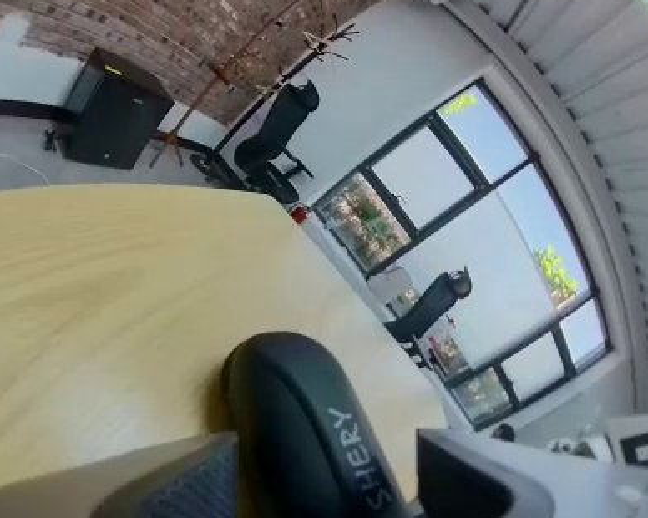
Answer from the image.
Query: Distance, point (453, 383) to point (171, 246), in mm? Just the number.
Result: 3060
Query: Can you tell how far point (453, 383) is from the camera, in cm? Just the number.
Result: 241.1
